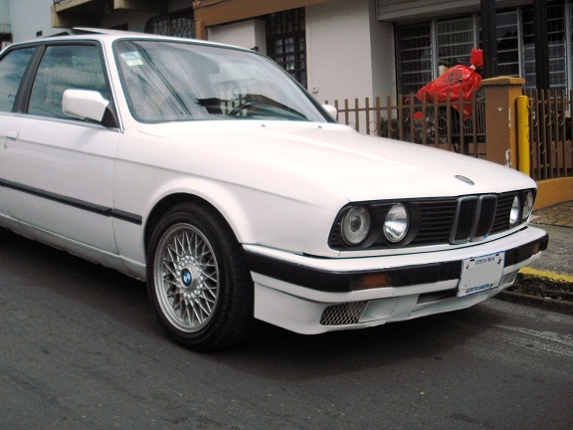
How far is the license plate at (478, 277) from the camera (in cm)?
287.6
